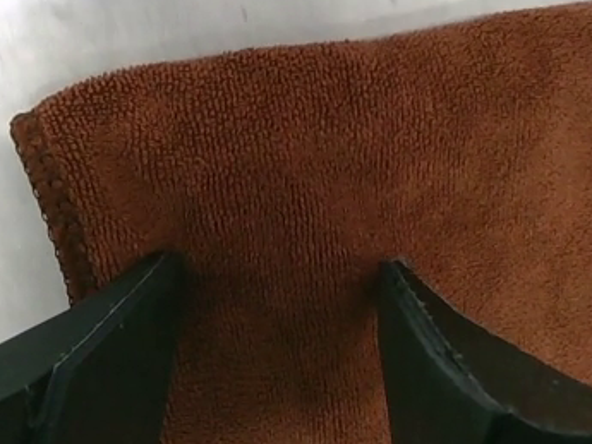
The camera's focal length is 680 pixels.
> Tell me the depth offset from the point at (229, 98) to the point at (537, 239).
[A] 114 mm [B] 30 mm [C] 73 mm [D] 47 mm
[B]
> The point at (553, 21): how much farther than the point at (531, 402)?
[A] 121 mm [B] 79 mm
[B]
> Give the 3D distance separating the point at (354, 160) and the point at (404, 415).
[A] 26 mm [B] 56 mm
[B]
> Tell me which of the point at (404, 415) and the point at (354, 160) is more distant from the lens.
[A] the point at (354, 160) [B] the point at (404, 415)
[A]
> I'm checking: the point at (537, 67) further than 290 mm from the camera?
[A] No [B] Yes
[A]
